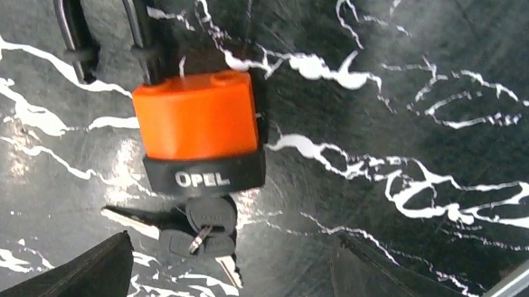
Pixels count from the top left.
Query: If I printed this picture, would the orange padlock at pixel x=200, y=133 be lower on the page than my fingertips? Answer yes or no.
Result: No
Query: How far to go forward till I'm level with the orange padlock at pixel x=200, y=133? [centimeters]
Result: 2.0 cm
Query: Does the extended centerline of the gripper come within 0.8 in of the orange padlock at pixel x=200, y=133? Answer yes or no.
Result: No
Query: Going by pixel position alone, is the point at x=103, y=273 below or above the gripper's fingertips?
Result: Below
